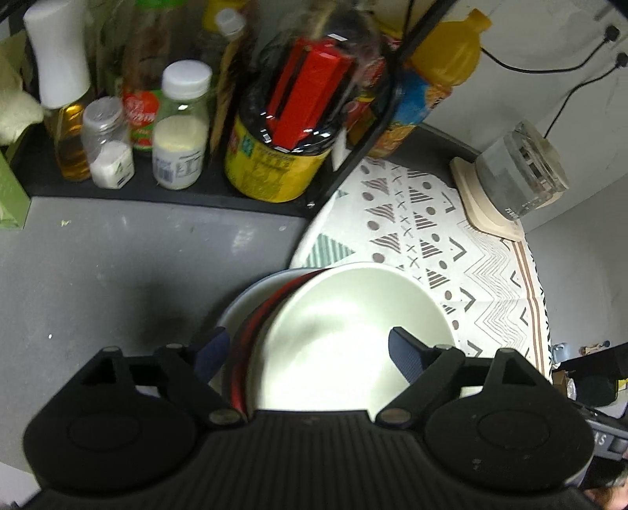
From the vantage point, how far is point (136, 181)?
267mm

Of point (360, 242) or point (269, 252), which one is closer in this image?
point (269, 252)

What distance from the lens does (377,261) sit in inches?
14.21

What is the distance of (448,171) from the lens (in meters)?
0.514

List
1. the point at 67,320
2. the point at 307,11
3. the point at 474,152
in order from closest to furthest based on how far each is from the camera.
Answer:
the point at 307,11
the point at 67,320
the point at 474,152

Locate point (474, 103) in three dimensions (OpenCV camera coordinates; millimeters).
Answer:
(305, -290, 420)

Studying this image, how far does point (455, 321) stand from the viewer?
1.243 feet

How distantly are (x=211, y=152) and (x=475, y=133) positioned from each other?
0.520 m

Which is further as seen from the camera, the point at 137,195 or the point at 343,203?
the point at 343,203

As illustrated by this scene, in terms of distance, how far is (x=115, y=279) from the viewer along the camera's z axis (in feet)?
0.785

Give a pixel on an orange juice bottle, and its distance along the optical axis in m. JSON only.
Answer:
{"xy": [432, 79], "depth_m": 0.290}

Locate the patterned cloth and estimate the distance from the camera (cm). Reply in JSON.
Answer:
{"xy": [412, 220], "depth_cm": 42.1}

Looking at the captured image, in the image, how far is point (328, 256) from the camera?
33.4 cm

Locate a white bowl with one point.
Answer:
(353,337)

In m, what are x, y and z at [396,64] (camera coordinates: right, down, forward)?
(0.070, -0.158, 0.190)

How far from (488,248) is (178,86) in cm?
54.8

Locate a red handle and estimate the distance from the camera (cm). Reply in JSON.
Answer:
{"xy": [310, 93], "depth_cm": 18.6}

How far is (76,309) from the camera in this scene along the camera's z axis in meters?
0.212

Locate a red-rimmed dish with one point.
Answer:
(251, 334)

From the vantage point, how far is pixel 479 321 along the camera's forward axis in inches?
15.85

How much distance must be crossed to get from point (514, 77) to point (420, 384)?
1.828ft

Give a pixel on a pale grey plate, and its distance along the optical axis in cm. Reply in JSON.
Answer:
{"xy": [243, 302], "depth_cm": 24.3}

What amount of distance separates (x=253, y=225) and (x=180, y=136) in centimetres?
12.8
